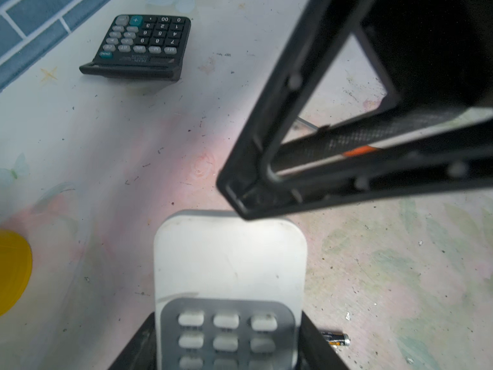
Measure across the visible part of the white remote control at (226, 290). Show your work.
True size ~ 5.4 cm
Edges: (154, 290), (303, 290)
Size in the image = 303 - 154 = 149 px
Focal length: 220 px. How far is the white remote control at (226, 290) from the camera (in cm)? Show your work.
Depth = focal length * true size / size in the image = 220 * 5.4 / 149 = 8.0 cm
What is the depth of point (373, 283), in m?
0.228
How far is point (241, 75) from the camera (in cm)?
31.4
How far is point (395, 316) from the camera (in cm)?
21.9
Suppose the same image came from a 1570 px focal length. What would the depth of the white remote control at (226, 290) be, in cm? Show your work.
Depth = focal length * true size / size in the image = 1570 * 5.4 / 149 = 56.9 cm
